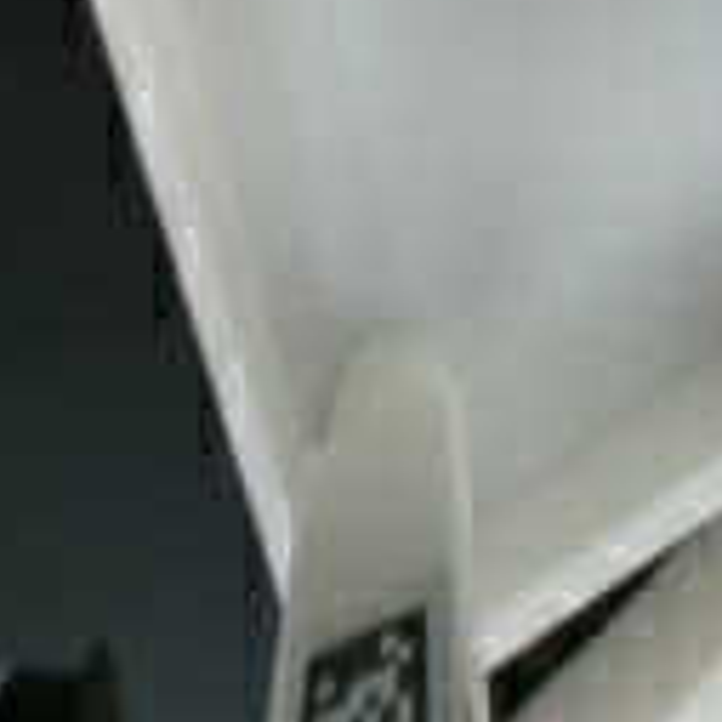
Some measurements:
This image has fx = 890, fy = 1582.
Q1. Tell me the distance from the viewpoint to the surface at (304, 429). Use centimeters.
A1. 21.1

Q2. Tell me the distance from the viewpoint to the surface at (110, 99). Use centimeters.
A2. 20.4

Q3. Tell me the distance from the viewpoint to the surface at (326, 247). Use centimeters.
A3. 20.6

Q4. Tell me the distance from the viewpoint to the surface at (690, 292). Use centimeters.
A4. 20.3

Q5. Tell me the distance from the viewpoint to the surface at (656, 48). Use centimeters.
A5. 19.1

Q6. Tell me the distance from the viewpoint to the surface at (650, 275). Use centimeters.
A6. 20.3

